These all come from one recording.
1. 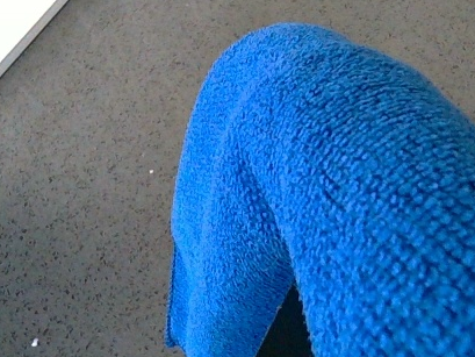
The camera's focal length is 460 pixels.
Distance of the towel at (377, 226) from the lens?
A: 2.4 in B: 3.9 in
A
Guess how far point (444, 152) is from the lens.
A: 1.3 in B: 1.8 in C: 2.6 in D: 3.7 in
C
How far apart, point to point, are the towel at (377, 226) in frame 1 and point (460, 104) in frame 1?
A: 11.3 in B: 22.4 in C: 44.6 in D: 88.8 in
A
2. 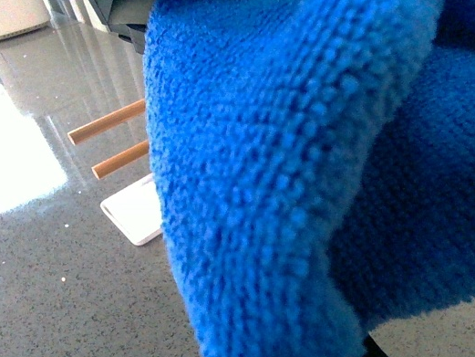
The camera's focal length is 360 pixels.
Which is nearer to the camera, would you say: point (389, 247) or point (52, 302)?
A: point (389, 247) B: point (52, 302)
A
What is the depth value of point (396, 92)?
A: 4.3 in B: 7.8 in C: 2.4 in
C
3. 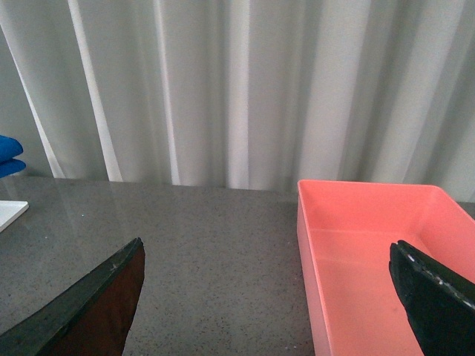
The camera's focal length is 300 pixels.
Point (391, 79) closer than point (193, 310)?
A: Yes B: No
B
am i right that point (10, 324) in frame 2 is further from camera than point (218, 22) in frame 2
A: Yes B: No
A
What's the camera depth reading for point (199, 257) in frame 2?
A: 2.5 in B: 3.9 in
A
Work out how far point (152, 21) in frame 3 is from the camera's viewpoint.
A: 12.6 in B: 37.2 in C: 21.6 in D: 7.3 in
C
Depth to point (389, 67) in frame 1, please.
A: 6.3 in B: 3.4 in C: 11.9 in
B
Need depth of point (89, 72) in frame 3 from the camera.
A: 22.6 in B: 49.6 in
A
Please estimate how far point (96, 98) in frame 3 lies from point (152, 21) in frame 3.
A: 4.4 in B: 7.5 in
B
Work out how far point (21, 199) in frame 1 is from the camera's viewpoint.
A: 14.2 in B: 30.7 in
A
